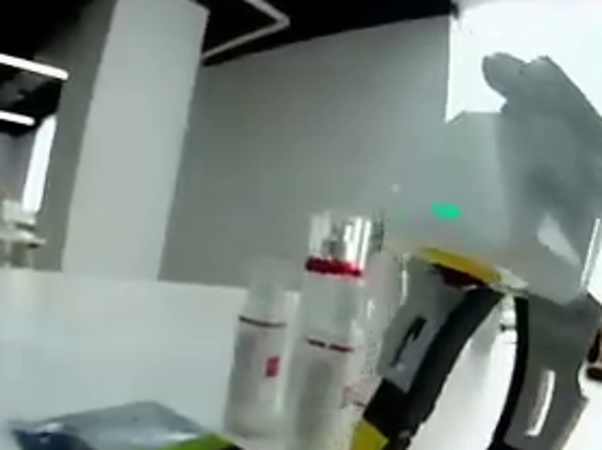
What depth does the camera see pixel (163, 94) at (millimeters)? Looks like 2792 mm.
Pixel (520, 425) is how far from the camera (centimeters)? It's about 15.7 cm away.
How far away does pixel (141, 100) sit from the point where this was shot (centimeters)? Its depth is about 268.1 cm.
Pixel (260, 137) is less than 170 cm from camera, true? Nope
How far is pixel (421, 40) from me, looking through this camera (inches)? 105.1 in.
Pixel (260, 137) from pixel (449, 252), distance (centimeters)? They're about 320.4 cm apart.
